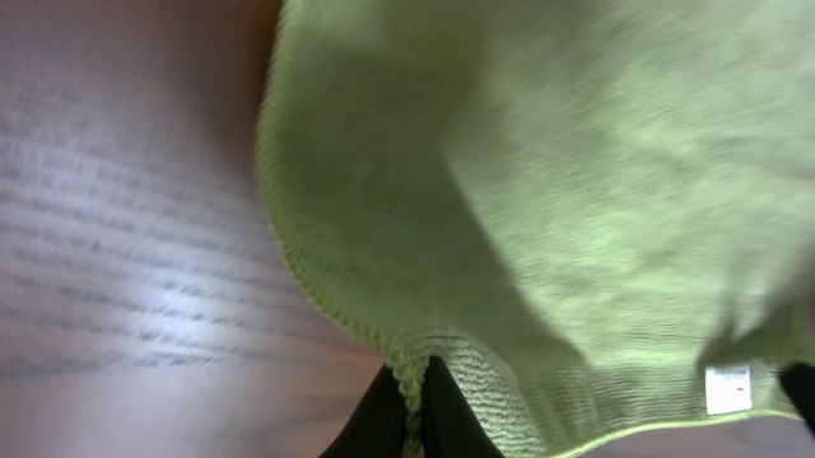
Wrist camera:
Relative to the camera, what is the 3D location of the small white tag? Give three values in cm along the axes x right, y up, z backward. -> (16.9, -8.8, -21.7)
